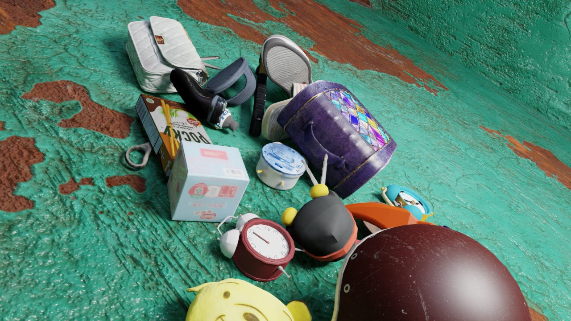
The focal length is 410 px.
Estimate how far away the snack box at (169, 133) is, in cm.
71.5
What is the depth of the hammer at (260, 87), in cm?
96.2
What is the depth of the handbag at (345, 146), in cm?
80.8
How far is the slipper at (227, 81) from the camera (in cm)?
91.7
